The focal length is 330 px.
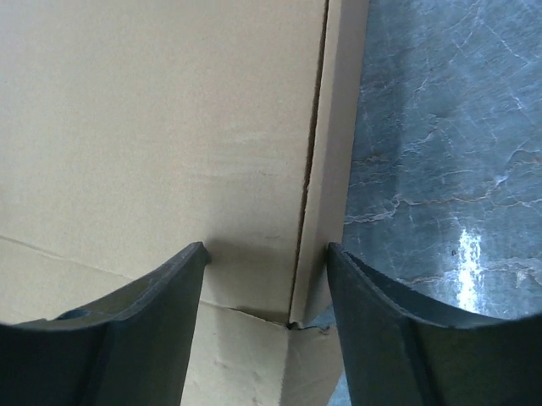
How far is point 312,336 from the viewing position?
14.0 centimetres

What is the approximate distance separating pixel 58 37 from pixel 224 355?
20.3 cm

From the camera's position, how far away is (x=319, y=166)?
0.419 feet

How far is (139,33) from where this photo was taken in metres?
0.167

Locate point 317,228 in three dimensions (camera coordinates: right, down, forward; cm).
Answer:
(1.9, 1.0, 12.9)

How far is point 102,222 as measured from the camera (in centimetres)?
17.6

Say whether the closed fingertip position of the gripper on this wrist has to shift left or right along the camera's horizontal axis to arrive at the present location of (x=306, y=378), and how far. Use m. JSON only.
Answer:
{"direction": "right", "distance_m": 0.018}

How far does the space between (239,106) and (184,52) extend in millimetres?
42

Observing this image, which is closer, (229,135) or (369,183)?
(229,135)

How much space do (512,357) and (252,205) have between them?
10.6 centimetres

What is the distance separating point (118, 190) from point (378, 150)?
139mm

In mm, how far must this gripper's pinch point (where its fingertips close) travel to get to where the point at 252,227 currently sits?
16

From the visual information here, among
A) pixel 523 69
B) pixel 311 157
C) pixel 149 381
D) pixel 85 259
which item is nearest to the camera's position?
pixel 149 381

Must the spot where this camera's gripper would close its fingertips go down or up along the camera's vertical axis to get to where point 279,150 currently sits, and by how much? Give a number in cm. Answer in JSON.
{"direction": "up", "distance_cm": 4.2}

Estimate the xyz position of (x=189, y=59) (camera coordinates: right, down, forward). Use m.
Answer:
(-0.037, -0.067, 0.153)

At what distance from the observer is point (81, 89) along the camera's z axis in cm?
18.4

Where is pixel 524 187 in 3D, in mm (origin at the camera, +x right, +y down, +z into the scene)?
(118, -8, 151)

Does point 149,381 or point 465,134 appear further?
point 465,134

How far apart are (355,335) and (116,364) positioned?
6.8 centimetres

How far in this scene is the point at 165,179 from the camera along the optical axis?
0.158 metres

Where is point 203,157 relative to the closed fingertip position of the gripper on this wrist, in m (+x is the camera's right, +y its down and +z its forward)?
(-0.028, -0.041, 0.000)

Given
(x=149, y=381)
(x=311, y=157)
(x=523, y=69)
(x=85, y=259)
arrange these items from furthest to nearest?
(x=85, y=259) > (x=523, y=69) > (x=311, y=157) > (x=149, y=381)

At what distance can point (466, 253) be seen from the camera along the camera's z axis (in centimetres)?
16.0

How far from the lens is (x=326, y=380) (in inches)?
6.17

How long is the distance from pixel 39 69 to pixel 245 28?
0.473 ft

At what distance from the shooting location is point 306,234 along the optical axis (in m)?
0.129

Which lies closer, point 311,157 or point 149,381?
point 149,381
